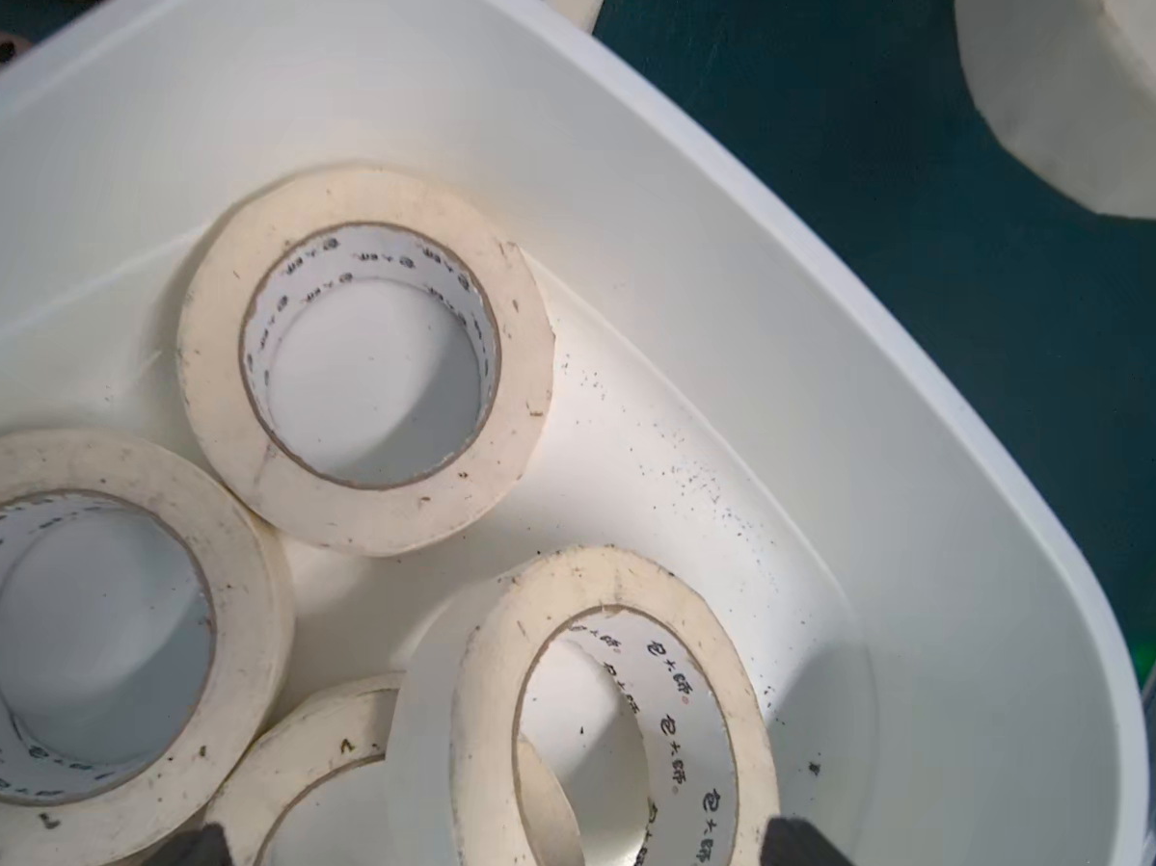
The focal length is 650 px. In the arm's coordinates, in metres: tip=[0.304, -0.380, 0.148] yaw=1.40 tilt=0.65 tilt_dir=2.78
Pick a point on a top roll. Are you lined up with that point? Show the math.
Top roll: pixel (1143, 120)
Spot straight below the gripper: (466, 721)
Gap right in the image ≈ 0.164 m
Gap up in the image ≈ 0.136 m
Image right, in the arm's axes = (cos(yaw), sin(yaw)) = (cos(1.40), sin(1.40)) = (0.170, 0.985)
Image up, in the arm's axes = (-sin(yaw), cos(yaw)) = (-0.985, 0.170)
Move = gap right × image right + gap up × image up = 0.164 × (0.170, 0.985) + 0.136 × (-0.985, 0.170) = (-0.106, 0.185) m
Goal = tip + move = (0.304, -0.380) + (-0.106, 0.185) = (0.198, -0.195) m
Length of the move = √((-0.106)² + 0.185²) = 0.213 m
Lined up (within 0.02 m)? 0.213 ≥ 0.02, so no
